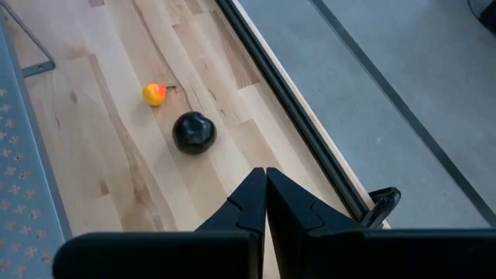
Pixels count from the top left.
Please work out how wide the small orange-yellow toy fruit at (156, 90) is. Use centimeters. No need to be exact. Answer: 3 centimeters
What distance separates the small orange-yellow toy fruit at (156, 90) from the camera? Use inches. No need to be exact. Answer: The camera is 14 inches from the small orange-yellow toy fruit at (156, 90).
